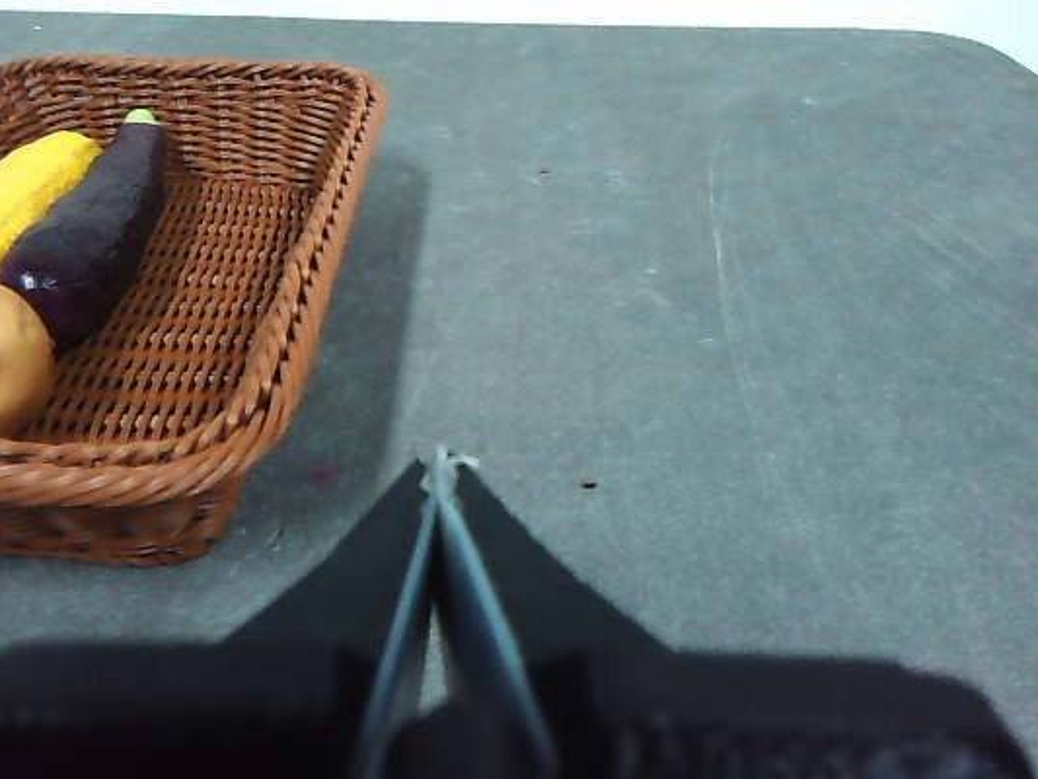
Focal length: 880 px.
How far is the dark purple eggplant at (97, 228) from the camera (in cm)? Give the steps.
Physical size ≈ 4.0 cm
Opposite edges: (63, 197), (136, 264)
Size in the image = √((136 - 63)² + (264 - 197)²) = 99 px
Distance = focal length × physical size / size in the image = 880 × 4.0 / 99 = 35.6 cm
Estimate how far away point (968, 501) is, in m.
0.293
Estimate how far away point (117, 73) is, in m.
0.434
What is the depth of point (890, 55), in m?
0.671
